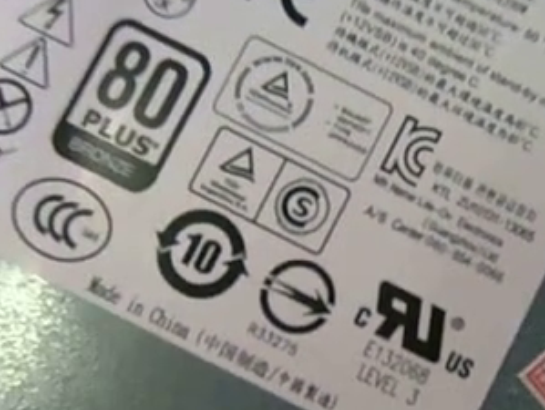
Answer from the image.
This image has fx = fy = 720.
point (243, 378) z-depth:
57 mm.
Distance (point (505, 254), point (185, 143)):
27 mm.
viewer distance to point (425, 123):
59 mm.
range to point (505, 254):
57 mm.
